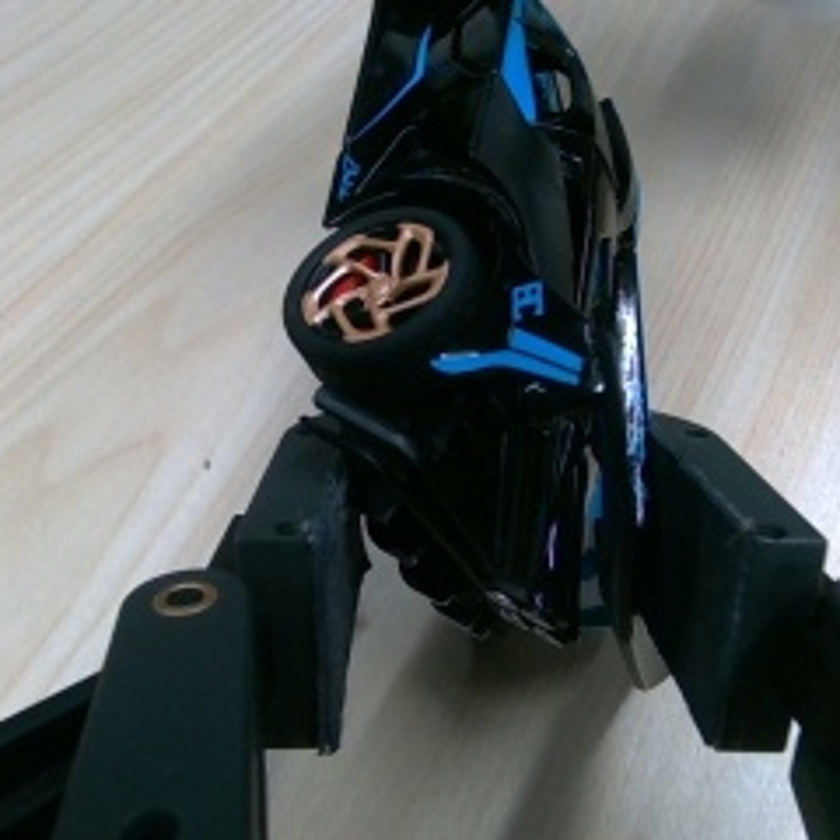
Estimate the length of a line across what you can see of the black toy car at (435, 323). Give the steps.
Real size ≈ 4.0 cm
Endpoints: (289, 330), (638, 314)
Size in pixels = √((638 - 289)² + (330 - 314)²) = 349 px
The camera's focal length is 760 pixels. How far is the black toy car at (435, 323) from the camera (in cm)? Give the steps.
Distance from the camera = focal length · real size / size in pixels = 760 · 4.0 / 349 = 8.7 cm
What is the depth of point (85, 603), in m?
0.13
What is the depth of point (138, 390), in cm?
15.3
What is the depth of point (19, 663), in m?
0.12
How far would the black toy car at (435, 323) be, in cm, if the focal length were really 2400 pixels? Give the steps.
Distance from the camera = focal length · real size / size in pixels = 2400 · 4.0 / 349 = 27.5 cm
